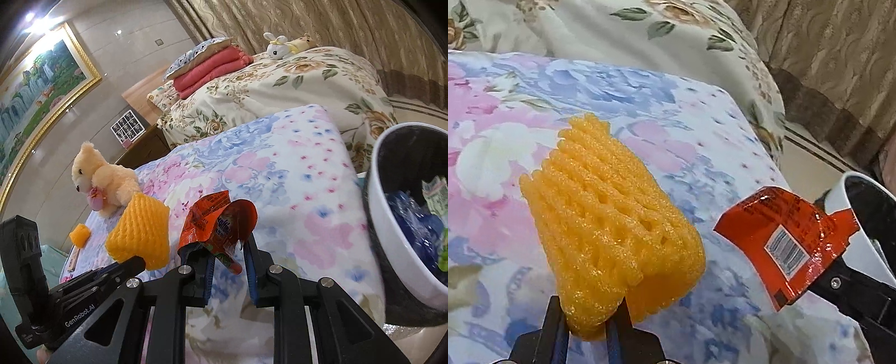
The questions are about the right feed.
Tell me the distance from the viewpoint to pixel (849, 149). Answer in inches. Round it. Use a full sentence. The camera is separated from pixel (849, 149) by 74 inches.
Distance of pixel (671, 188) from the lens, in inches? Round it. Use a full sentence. Pixel (671, 188) sits 10 inches from the camera.
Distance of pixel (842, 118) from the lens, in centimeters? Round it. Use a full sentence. From the lens, pixel (842, 118) is about 181 centimeters away.
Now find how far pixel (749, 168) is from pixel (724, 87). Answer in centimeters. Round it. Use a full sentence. Pixel (749, 168) lies at a distance from pixel (724, 87) of about 44 centimeters.
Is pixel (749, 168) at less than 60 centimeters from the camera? yes
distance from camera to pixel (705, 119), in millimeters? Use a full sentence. The z-distance from the camera to pixel (705, 119) is 357 millimeters.
